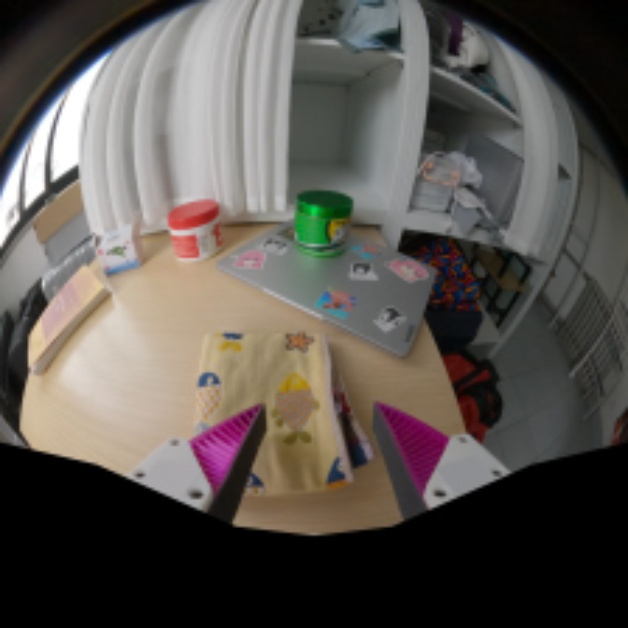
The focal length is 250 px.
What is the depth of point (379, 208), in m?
0.500
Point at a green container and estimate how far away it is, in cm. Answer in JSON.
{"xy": [321, 217], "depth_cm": 33.9}
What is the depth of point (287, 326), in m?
0.302
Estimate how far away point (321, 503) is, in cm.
16.1
